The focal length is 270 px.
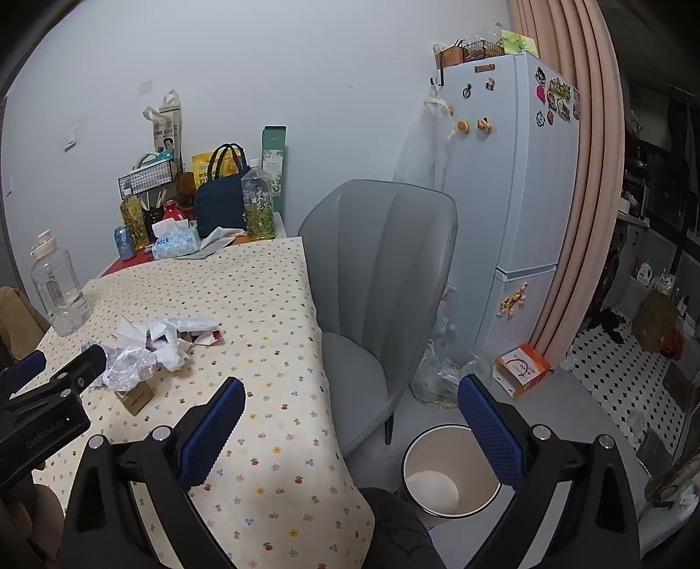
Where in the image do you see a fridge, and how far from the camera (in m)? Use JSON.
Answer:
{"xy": [525, 197], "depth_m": 0.736}

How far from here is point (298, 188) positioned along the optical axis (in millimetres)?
1075

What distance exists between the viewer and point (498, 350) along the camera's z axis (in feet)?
3.797

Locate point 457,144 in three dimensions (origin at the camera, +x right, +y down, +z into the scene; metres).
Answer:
(0.457, -0.662, 0.938)

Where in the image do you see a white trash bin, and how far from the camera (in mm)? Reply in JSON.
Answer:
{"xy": [451, 473], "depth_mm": 630}

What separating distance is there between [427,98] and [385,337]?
106.7 cm

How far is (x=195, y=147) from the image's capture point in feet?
2.766

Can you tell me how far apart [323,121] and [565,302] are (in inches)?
54.33

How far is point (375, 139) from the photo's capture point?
3.412 ft

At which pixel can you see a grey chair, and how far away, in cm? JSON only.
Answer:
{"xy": [385, 280], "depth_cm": 67.8}

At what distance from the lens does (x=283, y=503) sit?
7.07 inches

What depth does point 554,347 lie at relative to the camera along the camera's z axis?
1.079 m

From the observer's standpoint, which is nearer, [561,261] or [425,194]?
[425,194]

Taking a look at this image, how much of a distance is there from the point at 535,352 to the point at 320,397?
54.09 inches

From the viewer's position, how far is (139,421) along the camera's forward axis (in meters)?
0.227

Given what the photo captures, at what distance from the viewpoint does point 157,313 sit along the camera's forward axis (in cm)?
41.4

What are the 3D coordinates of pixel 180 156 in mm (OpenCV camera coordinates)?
(-704, -598, 841)

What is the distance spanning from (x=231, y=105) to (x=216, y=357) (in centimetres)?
102.6

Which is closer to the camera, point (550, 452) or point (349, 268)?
point (550, 452)

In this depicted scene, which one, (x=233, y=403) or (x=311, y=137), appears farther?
(x=311, y=137)
